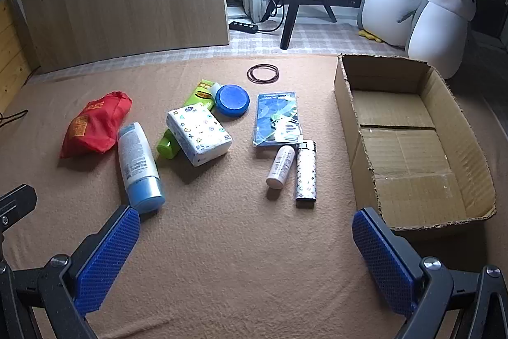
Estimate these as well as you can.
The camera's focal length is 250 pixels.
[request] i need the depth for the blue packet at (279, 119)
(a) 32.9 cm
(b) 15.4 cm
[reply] a
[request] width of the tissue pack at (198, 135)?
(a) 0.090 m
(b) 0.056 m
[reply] b
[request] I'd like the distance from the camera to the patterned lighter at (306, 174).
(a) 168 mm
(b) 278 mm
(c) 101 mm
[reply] b
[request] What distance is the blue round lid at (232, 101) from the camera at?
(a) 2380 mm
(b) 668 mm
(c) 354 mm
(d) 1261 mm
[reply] c
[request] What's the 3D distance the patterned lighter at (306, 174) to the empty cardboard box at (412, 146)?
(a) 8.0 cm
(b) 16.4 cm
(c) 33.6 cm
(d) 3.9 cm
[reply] b
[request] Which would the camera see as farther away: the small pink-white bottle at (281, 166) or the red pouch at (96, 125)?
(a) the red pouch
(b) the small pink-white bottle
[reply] a
